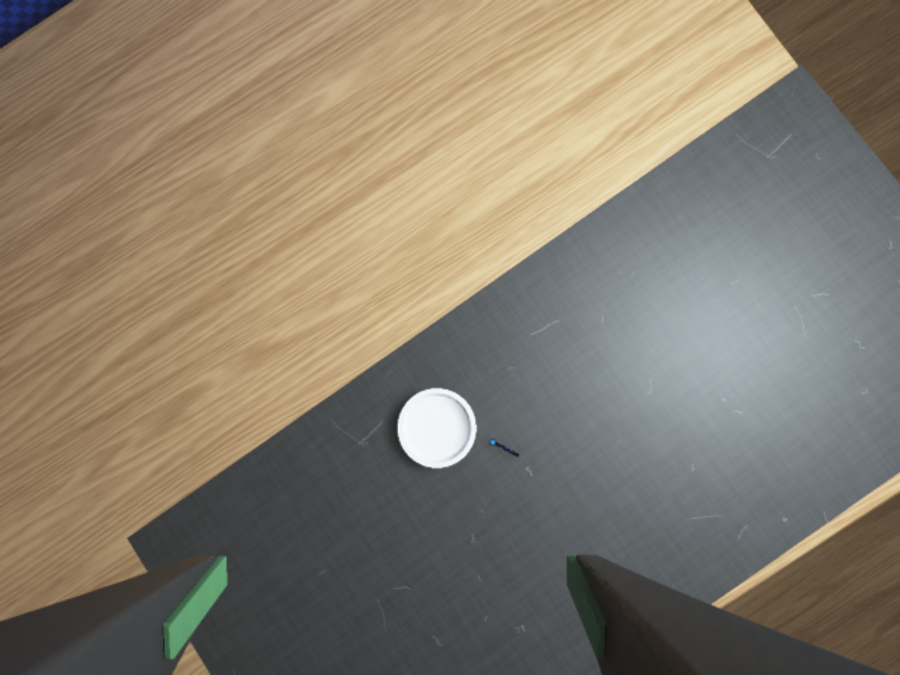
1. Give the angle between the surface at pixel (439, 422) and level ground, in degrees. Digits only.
0
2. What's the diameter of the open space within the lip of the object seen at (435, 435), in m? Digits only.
0.050
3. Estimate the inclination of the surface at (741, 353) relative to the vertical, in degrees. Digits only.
90
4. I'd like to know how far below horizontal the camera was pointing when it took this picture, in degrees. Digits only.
84
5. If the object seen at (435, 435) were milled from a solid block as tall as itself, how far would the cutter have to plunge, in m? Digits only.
0.009
